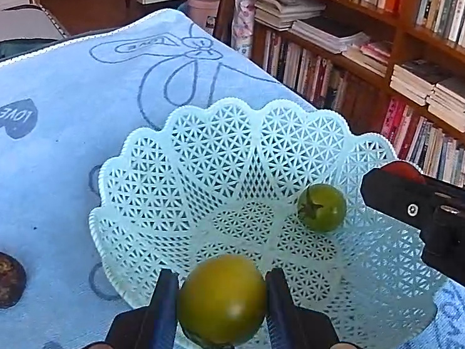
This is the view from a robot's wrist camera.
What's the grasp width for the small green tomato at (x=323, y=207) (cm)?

about 3.5 cm

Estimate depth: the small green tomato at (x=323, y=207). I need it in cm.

about 25.2 cm

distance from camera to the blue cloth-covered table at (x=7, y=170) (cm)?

about 30.4 cm

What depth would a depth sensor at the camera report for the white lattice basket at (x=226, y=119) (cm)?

about 29.7 cm

